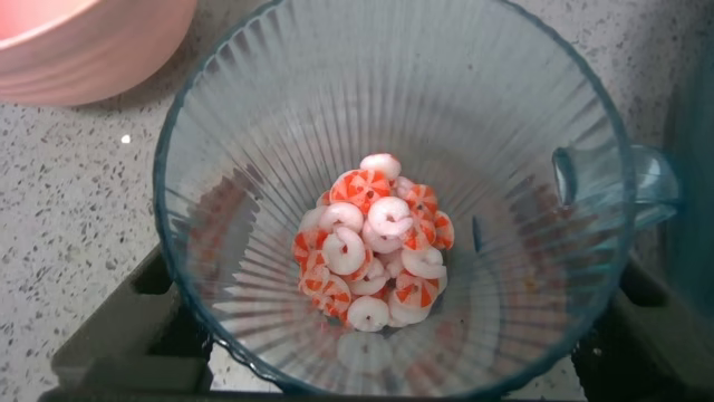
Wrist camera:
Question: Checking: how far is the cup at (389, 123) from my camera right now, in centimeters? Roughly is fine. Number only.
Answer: 13

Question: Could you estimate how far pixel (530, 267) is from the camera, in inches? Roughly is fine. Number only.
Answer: 4

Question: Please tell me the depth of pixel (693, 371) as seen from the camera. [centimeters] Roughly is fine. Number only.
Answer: 6

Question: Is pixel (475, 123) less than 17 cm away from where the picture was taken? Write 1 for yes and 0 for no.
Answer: 1

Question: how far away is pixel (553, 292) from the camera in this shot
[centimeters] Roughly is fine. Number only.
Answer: 9

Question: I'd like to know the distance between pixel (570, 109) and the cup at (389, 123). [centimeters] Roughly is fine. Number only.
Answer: 6

